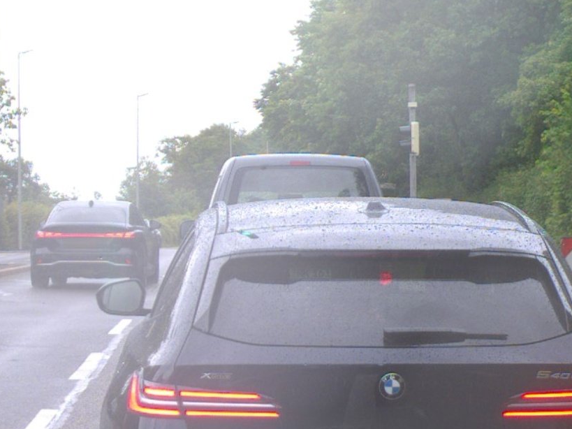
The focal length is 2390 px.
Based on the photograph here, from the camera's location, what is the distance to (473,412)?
7.22 metres

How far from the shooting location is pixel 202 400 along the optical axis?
23.8 ft

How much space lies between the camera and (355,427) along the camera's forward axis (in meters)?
7.24

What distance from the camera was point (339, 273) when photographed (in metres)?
7.34

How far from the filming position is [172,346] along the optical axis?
287 inches

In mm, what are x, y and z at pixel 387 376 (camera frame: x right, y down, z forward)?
(308, 486, 7231)

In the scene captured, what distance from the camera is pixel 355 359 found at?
7.22m

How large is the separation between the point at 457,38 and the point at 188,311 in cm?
5613

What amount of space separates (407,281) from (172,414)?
813 millimetres

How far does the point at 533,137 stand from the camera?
206 ft

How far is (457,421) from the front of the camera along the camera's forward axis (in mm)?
7261

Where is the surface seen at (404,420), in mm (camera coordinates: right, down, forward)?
(358, 616, 7208)

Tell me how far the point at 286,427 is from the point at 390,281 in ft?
1.77

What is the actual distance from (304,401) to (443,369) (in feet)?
1.42

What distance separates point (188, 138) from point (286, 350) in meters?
0.70

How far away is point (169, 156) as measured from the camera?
7.27 m

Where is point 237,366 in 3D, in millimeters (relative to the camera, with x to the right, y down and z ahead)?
(-148, 460, 7297)
